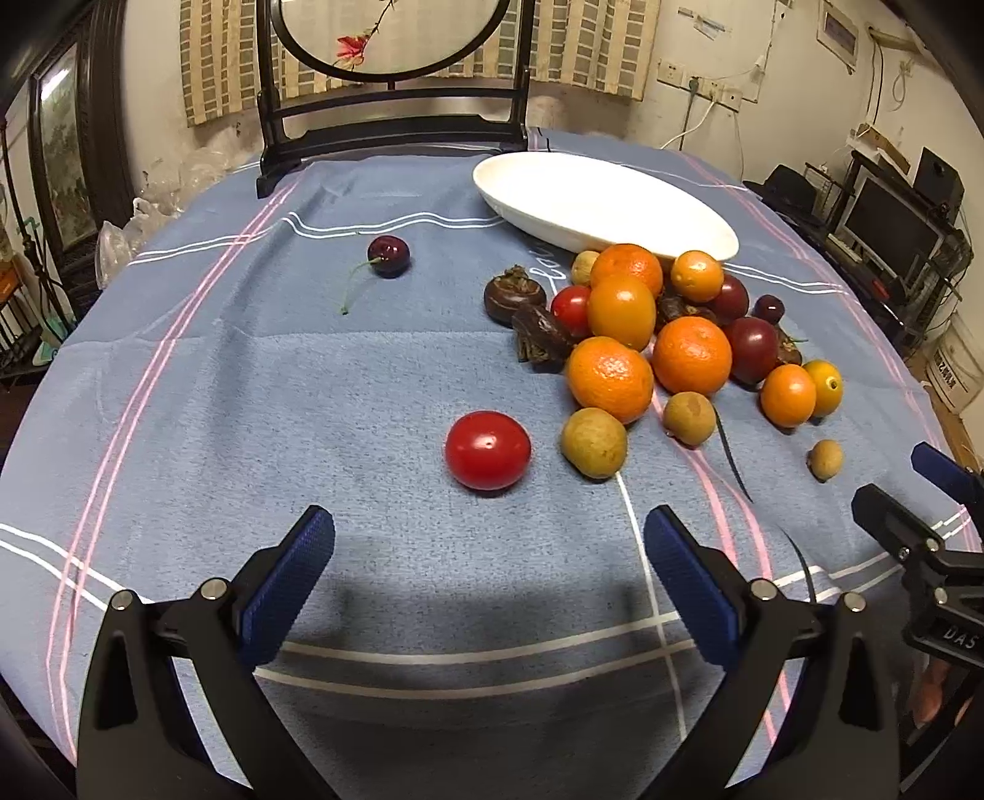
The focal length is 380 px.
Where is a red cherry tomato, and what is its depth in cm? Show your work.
Location: (488, 451)
Endpoints: (444, 449), (531, 453)
Apparent size = √((531 - 444)² + (453 - 449)²) = 87 px
Real size ≈ 3.3 cm
Depth = focal length × real size / apparent size = 380 × 3.3 / 87 = 14.4 cm
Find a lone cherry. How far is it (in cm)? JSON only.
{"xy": [388, 256], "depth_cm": 23.0}
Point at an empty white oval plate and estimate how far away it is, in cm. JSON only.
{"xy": [615, 204], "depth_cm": 34.9}
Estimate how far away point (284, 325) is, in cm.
20.4
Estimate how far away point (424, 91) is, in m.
0.36
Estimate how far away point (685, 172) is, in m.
0.51
